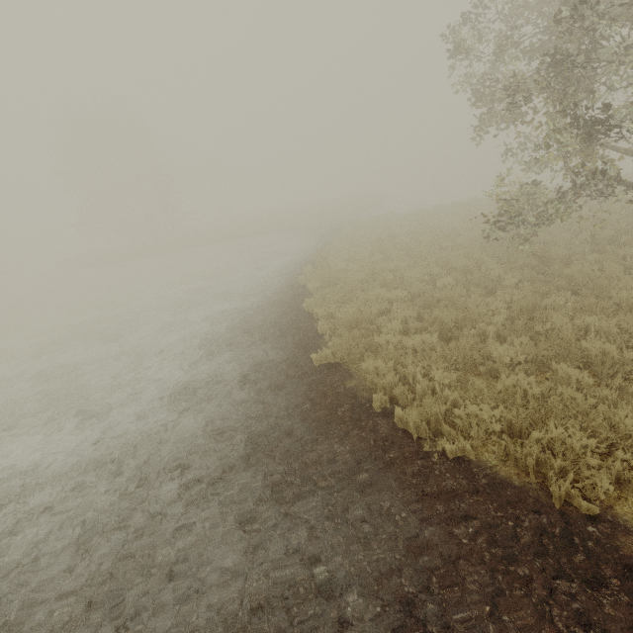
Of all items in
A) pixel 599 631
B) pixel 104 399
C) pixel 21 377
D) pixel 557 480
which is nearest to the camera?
pixel 599 631

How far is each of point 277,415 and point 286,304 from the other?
5.84m

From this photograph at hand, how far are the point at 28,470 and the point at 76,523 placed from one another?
2225mm

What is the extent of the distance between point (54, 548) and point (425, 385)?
5.64 m

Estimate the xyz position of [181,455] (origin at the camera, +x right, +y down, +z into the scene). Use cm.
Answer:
(-224, 231, 525)

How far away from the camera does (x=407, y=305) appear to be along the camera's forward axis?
26.4 ft

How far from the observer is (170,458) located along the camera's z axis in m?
5.24

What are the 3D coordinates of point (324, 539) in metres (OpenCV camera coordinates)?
(0.09, 2.52, 3.57)

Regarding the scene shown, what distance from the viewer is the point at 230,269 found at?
747 inches

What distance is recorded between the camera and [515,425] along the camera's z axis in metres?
4.16

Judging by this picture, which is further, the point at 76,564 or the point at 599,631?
the point at 76,564

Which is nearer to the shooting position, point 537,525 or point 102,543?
point 537,525

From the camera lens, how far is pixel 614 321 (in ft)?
17.7

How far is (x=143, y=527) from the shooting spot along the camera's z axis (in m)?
4.16

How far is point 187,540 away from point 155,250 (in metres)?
33.8

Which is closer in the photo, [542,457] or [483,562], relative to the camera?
[483,562]

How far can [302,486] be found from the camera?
14.0ft

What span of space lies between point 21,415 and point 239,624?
7813 millimetres

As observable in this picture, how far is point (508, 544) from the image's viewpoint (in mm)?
3172

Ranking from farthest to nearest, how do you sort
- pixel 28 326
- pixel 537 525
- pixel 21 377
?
pixel 28 326
pixel 21 377
pixel 537 525

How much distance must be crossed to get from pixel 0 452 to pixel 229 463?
526 centimetres

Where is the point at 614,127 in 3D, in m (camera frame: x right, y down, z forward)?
(5.52, -3.51, 5.86)
